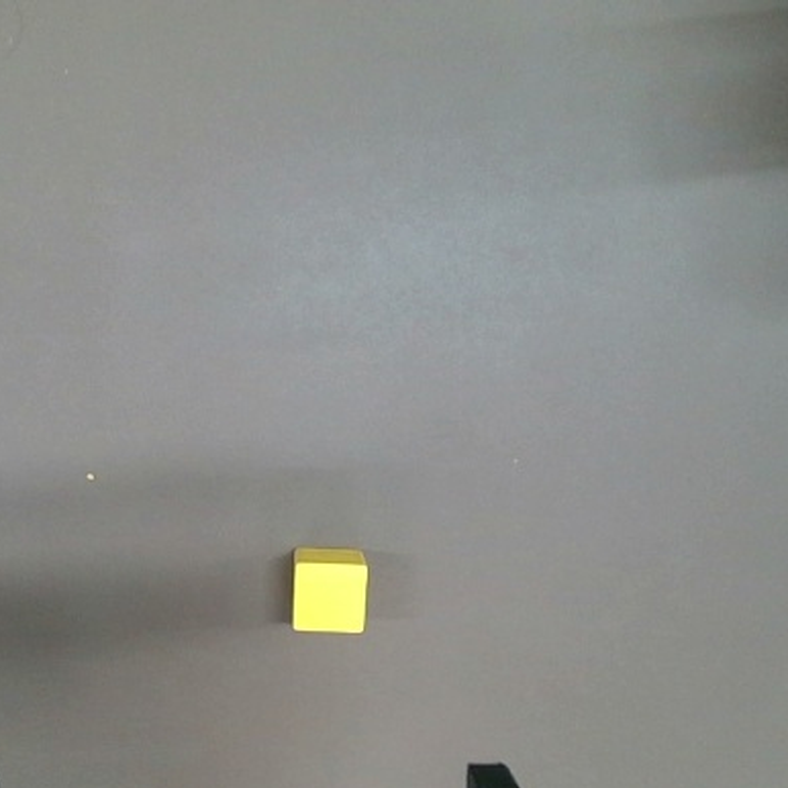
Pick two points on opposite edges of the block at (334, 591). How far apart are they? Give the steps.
Physical size ≈ 5.3 cm
Endpoints: (290, 591), (368, 591)
Apparent size = 368 - 290 = 78 px
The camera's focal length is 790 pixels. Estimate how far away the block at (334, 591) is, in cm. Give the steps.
Distance = focal length * physical size / apparent size = 790 * 5.3 / 78 = 53.7 cm
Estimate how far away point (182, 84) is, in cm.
52.7
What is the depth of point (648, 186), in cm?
53.4
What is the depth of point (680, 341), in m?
0.552
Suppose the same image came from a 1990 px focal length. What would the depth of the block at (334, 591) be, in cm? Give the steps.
Distance = focal length * physical size / apparent size = 1990 * 5.3 / 78 = 135.2 cm
